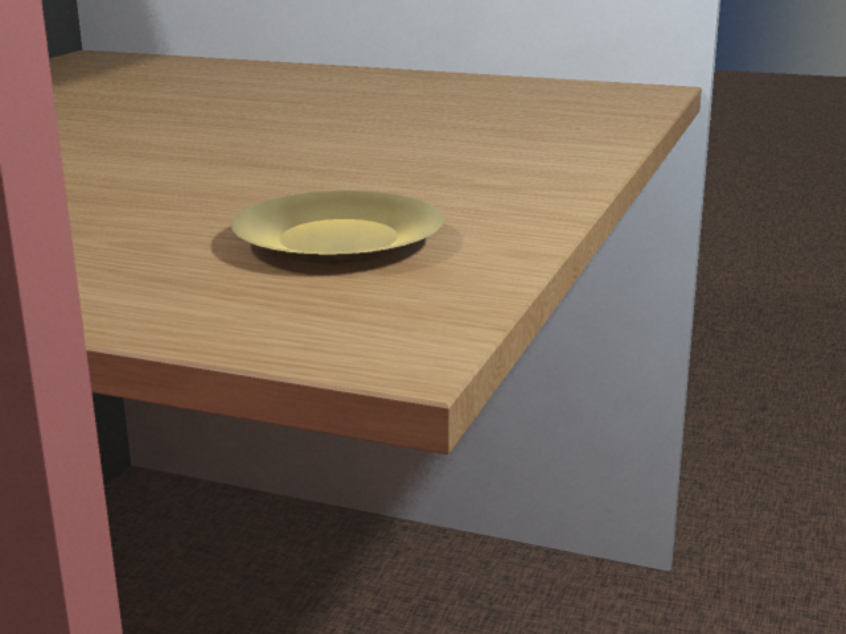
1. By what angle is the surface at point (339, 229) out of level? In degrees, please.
0°
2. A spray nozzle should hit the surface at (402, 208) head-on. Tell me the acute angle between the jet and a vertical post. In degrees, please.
21°
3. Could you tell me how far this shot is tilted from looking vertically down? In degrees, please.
68°
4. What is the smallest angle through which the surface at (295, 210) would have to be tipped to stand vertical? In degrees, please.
67°
